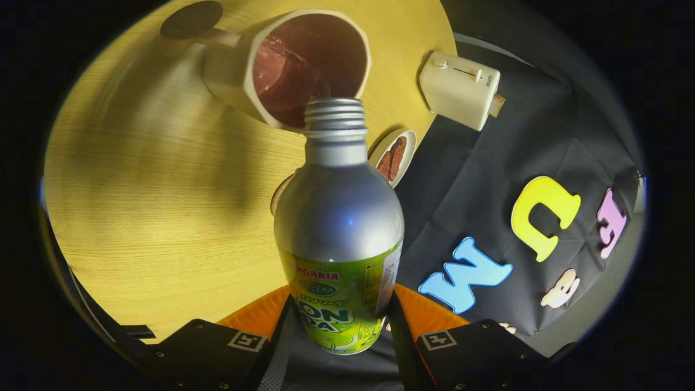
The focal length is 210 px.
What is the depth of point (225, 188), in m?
0.237
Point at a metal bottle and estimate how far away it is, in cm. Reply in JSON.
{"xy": [338, 226], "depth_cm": 7.7}
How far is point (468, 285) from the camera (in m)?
0.661
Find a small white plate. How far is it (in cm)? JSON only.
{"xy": [404, 133], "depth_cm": 44.6}
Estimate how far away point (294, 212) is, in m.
0.083
